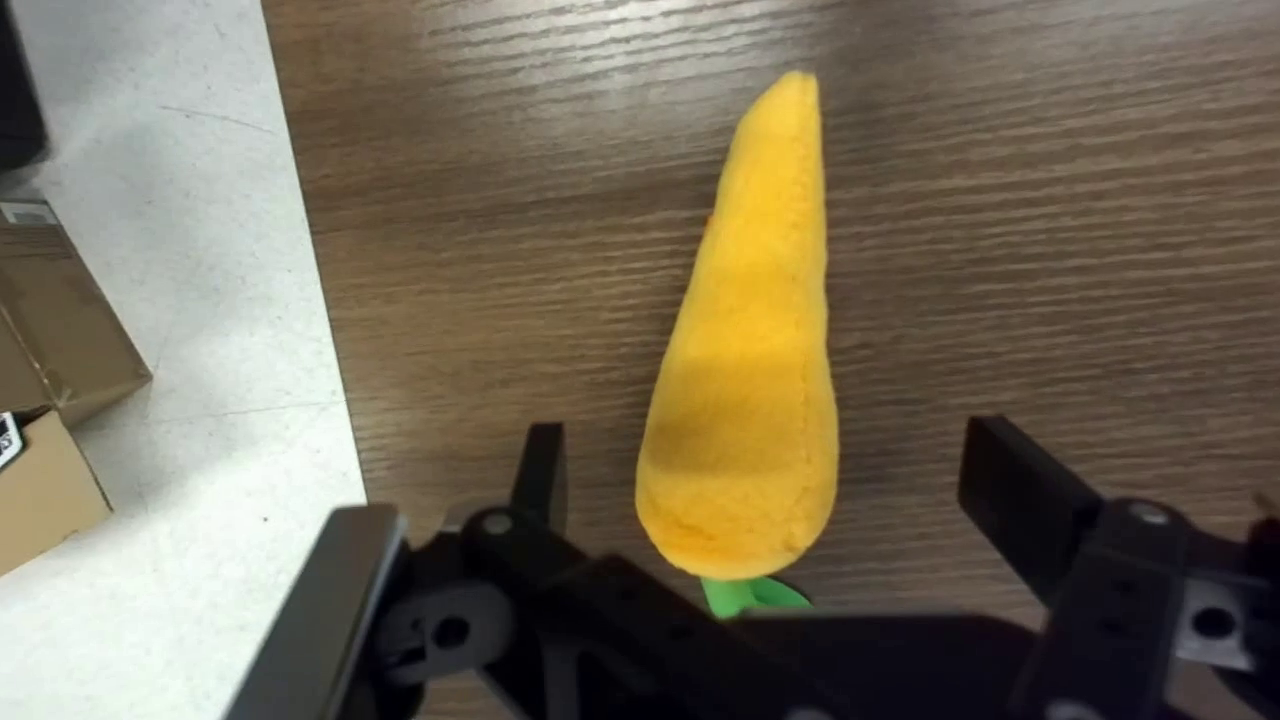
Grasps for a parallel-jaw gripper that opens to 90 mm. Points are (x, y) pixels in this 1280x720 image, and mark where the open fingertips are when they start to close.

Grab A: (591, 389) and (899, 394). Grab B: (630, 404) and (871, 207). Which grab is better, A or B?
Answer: A

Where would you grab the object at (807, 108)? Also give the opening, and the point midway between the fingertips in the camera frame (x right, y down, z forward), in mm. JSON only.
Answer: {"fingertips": [[612, 353], [892, 405]], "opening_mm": 61, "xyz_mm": [23, 4, 159]}

